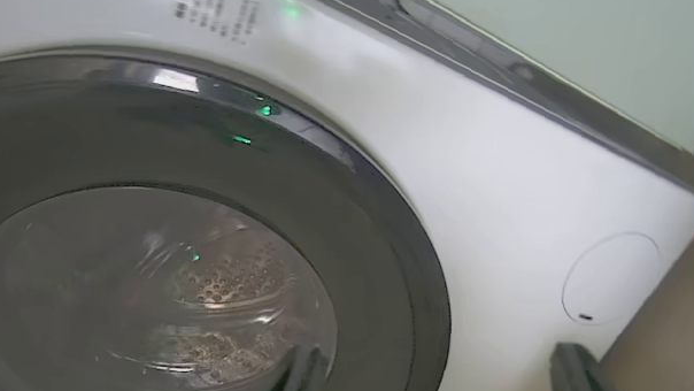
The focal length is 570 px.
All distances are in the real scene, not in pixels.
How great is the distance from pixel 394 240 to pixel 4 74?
0.848 ft

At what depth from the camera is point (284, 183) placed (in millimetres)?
404

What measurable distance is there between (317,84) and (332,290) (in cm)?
16.2

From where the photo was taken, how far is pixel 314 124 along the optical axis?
0.38 meters

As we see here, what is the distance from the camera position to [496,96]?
1.371 feet

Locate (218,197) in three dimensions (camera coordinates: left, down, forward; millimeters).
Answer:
(90, 2, 420)

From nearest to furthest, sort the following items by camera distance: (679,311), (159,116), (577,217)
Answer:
(159,116)
(577,217)
(679,311)

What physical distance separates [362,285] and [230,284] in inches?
4.41

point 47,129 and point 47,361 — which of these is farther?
point 47,361

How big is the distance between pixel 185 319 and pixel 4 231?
146 millimetres

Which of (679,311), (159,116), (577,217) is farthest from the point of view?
(679,311)

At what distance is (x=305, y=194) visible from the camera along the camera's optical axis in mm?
407

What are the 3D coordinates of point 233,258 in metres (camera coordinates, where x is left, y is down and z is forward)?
(0.090, 0.051, 0.468)

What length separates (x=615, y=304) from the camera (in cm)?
50.3

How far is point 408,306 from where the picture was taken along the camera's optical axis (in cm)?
45.0

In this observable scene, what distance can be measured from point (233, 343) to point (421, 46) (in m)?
0.30

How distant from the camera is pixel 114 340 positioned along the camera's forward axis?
500mm

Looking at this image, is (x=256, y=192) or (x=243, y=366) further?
(x=243, y=366)

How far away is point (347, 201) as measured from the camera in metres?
0.41

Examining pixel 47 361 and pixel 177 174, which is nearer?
pixel 177 174

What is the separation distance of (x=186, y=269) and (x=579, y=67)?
0.34 metres

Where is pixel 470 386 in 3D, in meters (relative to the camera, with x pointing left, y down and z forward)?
(-0.119, 0.188, 0.534)

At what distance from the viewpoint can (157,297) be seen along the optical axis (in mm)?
486
